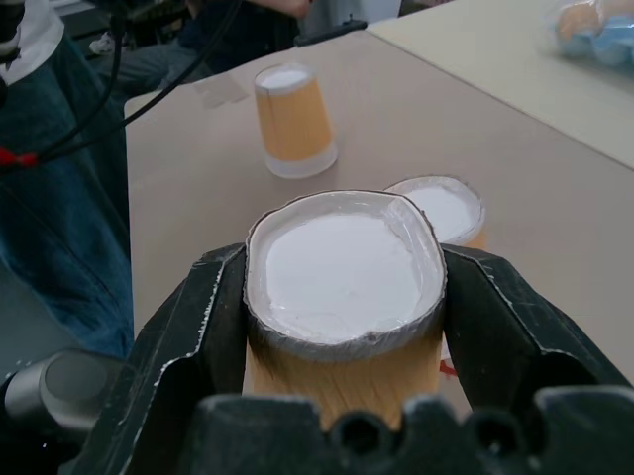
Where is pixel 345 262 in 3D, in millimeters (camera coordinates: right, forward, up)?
(8, 98, -6)

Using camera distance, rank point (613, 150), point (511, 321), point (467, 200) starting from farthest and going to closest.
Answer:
point (613, 150) > point (467, 200) > point (511, 321)

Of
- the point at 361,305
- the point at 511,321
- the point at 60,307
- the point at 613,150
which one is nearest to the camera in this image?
the point at 511,321

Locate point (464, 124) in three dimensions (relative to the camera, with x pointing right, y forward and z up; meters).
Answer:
(0.153, 0.392, 0.113)

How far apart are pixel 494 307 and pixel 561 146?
13.32 inches

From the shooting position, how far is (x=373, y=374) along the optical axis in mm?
80

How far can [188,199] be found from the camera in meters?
0.373

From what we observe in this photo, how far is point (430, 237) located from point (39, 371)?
373 mm

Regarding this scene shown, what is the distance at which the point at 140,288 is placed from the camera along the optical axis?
307 millimetres

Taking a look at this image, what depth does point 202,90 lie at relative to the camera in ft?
1.871

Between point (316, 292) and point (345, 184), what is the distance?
0.880 feet

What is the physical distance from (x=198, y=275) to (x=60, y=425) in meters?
0.356

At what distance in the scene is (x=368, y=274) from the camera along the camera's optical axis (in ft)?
0.306

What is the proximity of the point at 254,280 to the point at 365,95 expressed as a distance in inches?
16.89

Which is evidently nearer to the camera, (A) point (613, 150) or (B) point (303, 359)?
(B) point (303, 359)

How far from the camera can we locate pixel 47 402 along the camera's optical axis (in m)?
0.330

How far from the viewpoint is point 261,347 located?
0.085 metres

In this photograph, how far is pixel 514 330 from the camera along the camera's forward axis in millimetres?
62

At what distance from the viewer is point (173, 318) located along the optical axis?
0.065 meters

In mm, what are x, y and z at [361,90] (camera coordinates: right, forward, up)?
(61, 486, 182)

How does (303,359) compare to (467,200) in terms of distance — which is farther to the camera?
(467,200)

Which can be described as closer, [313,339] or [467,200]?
[313,339]

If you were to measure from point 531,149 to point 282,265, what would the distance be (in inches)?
12.85
